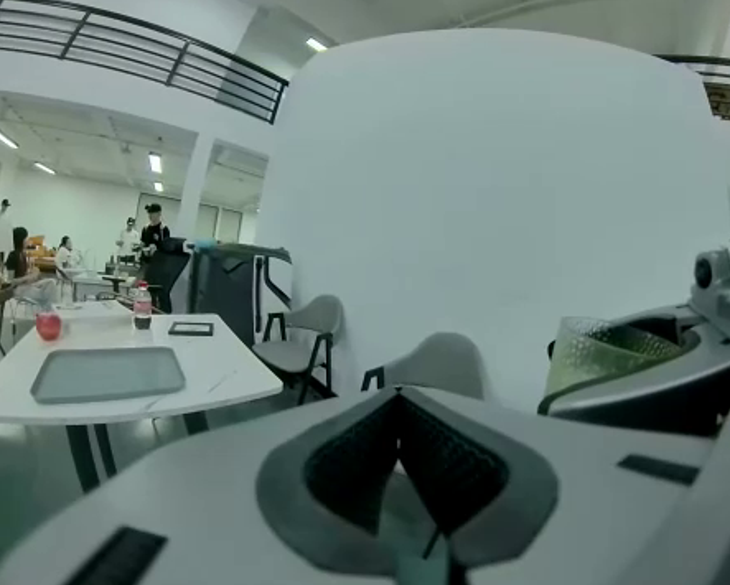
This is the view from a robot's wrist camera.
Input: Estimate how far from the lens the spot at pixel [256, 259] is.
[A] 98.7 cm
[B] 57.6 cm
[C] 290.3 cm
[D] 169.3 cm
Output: D
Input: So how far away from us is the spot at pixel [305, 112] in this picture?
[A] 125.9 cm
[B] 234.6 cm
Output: B
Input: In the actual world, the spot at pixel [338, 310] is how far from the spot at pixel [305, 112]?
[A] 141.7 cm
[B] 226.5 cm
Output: B
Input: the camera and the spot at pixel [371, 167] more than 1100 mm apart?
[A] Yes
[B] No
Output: A
